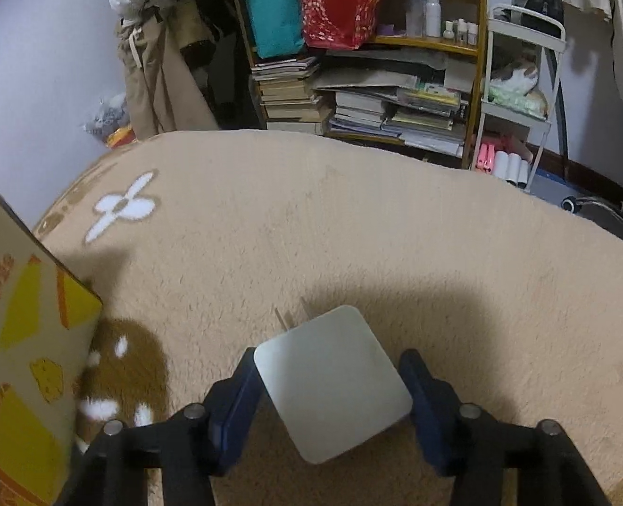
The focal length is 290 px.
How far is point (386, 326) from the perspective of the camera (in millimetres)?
127

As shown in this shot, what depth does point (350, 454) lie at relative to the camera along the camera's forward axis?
0.094 metres

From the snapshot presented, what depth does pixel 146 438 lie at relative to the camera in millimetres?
62

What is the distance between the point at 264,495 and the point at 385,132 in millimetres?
911

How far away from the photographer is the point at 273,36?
25.51 inches

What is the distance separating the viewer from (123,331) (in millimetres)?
143

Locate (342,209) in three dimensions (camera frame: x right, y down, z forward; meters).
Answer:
(0.019, -0.027, 0.181)

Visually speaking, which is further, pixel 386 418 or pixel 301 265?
pixel 301 265

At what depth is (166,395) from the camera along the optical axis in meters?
0.116

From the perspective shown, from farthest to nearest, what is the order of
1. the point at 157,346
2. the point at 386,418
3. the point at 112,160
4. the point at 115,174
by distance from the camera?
the point at 112,160, the point at 115,174, the point at 157,346, the point at 386,418

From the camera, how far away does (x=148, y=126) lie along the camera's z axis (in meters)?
0.855

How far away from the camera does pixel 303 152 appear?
23.3cm

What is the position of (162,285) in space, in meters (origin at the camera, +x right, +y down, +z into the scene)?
(-0.091, 0.018, 0.160)

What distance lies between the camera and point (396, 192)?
0.186 m

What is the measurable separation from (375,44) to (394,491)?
2.852 feet

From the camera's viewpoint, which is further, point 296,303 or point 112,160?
point 112,160

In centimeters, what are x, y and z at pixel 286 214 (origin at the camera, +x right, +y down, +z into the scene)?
(-1.6, -2.4, 18.4)

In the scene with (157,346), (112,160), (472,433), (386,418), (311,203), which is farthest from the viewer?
(112,160)

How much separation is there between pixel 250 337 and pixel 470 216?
148mm

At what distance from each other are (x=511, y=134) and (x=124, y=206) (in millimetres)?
1053

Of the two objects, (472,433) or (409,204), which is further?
(409,204)

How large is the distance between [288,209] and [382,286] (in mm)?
81

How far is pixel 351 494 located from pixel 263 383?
58mm
